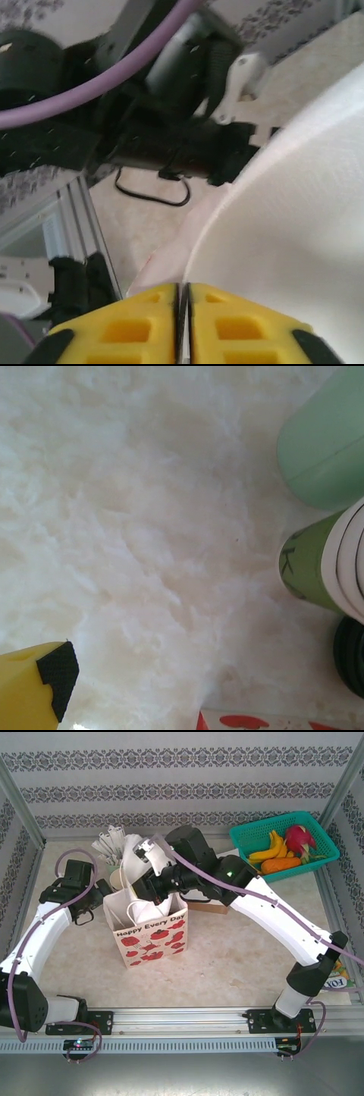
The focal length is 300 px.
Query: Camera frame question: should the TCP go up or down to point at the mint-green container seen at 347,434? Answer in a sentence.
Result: Pointing the TCP at the mint-green container seen at 347,434 means moving it in the image up.
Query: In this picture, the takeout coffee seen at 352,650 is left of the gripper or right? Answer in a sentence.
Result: Compared with the jaws, the takeout coffee seen at 352,650 is off to the right.
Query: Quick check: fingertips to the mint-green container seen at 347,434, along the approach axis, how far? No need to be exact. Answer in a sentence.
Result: Looking down the gripper's axis, the fingertips are behind the mint-green container seen at 347,434 by 13 centimeters.
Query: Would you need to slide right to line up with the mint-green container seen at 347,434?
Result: yes
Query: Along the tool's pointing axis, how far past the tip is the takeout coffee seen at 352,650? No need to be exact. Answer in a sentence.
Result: The gripper's remaining advance to be level with the takeout coffee seen at 352,650 is 12 centimeters.
